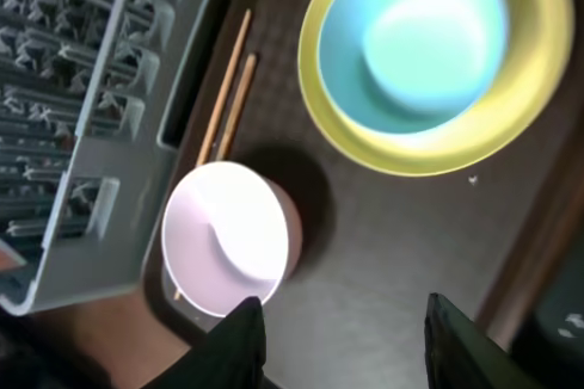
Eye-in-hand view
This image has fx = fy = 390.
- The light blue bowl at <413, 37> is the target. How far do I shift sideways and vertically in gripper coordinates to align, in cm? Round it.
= 6 right, 5 up
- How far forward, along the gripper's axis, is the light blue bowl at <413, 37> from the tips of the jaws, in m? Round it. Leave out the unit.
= 0.23
